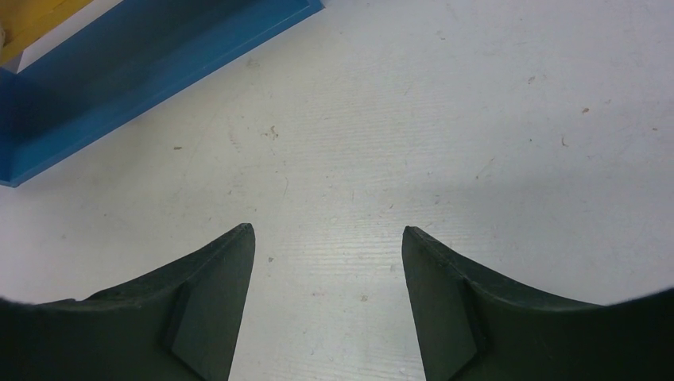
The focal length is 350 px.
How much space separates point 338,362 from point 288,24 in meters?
0.342

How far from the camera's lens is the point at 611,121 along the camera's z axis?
0.246 metres

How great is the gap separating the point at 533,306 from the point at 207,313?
3.09 inches

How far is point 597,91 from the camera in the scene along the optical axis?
0.834 feet

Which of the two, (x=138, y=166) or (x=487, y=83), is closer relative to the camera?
(x=487, y=83)

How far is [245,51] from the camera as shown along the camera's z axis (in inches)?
15.60

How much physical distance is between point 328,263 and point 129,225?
0.827 ft

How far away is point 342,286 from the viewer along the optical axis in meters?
0.285

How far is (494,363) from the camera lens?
6.6 centimetres

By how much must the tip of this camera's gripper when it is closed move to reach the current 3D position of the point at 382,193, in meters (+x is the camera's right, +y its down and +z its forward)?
(0.044, -0.015, 0.145)

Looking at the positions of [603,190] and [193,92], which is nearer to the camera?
[603,190]

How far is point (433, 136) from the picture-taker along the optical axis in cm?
29.1

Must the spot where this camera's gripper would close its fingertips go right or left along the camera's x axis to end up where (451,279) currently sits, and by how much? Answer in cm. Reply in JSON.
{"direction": "right", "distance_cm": 3.3}

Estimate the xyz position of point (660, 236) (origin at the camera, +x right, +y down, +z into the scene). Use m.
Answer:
(0.210, 0.030, 0.219)

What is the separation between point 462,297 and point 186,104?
0.411 m

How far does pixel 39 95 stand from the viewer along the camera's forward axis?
516 millimetres

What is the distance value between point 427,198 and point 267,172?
0.157 metres

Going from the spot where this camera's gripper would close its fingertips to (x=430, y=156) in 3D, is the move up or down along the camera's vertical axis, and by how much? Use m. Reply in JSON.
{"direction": "up", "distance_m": 0.046}

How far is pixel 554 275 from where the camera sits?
0.767 ft

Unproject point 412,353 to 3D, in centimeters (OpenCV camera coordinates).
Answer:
(5.8, 12.1, 25.3)

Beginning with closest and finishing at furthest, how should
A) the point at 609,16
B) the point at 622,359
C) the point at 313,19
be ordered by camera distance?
1. the point at 622,359
2. the point at 609,16
3. the point at 313,19

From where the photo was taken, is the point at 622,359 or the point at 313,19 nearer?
the point at 622,359

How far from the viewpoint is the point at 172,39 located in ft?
1.433

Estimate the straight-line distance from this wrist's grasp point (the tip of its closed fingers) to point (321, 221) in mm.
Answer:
159

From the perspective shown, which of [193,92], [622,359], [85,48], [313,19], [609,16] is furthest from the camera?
[85,48]

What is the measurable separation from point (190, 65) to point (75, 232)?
25.2 centimetres

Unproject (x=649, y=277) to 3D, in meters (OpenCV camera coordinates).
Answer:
(0.199, 0.055, 0.215)
